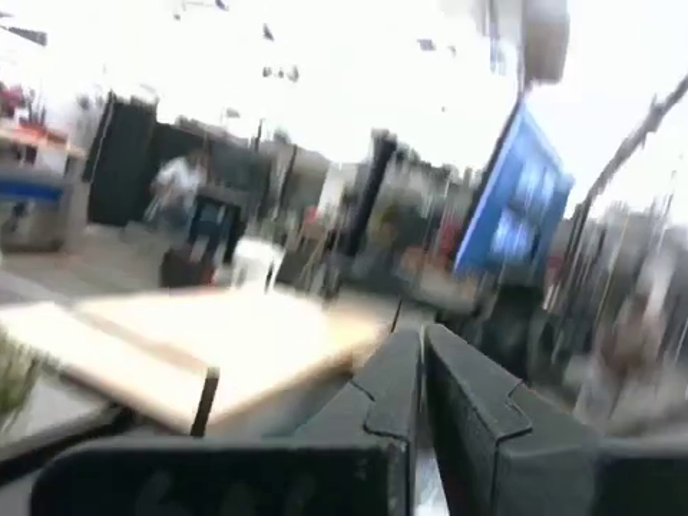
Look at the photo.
<question>So how far away from us is the spot at pixel <443, 65> in this picture? (Unit: m)</question>
<answer>About 3.64 m</answer>
<question>Camera-to-spot at pixel <37, 181> range? (Unit: m)</question>
<answer>About 4.22 m</answer>
<question>Work out how far the spot at pixel <144, 121> is from the camera's viewpoint. (Unit: m)</question>
<answer>About 4.85 m</answer>
<question>How far from the camera would you say the spot at pixel <174, 308> is? (Unit: m)</question>
<answer>About 0.46 m</answer>
<question>Depth of the spot at pixel <151, 32> from the viewer? (Unit: m)</question>
<answer>About 4.55 m</answer>
<question>How long would a straight line from the spot at pixel <443, 65> to the spot at pixel <37, 181> be? (Unit: m)</question>
<answer>About 3.60 m</answer>
<question>Let me know the depth of the spot at pixel <39, 46>. (Unit: m)</question>
<answer>About 4.47 m</answer>
